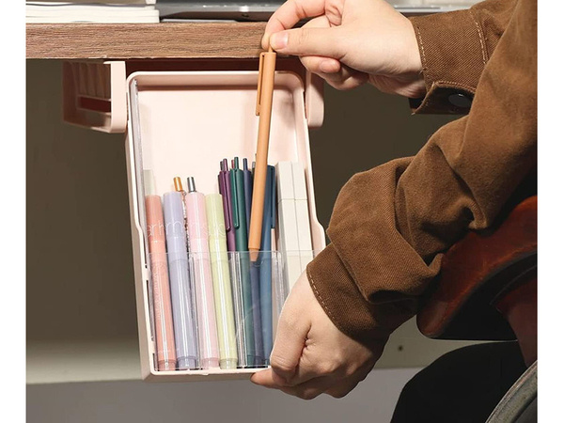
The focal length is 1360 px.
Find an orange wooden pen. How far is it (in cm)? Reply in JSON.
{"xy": [262, 145], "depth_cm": 92.9}
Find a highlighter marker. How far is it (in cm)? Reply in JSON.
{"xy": [159, 278], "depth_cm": 91.5}
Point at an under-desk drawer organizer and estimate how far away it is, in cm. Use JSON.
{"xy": [188, 147], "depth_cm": 99.5}
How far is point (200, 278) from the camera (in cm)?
92.8
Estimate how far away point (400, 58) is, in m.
0.929
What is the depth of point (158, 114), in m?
0.989
